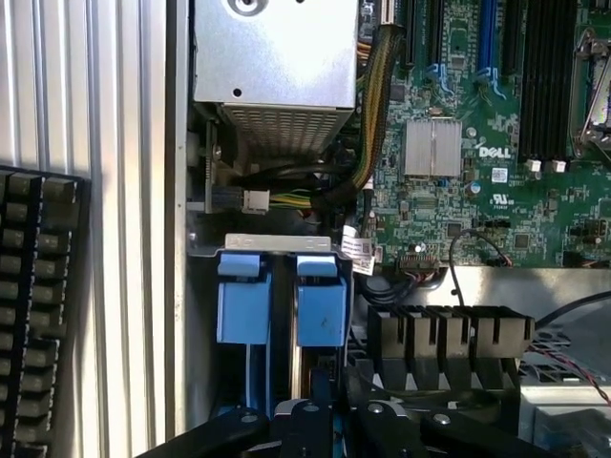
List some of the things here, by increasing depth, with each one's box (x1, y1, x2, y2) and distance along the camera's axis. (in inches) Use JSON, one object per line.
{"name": "silver heatsink", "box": [194, 0, 358, 156], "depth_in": 5.6}
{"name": "black memory slot", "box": [401, 0, 418, 70], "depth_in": 11.0}
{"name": "black memory slot", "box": [428, 0, 445, 65], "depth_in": 11.1}
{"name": "silver heatsink", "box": [402, 119, 462, 177], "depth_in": 11.2}
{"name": "black memory slot", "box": [501, 0, 524, 75], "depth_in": 11.3}
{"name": "black memory slot", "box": [519, 0, 577, 161], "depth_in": 11.4}
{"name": "green motherboard", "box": [369, 0, 611, 268], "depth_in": 11.9}

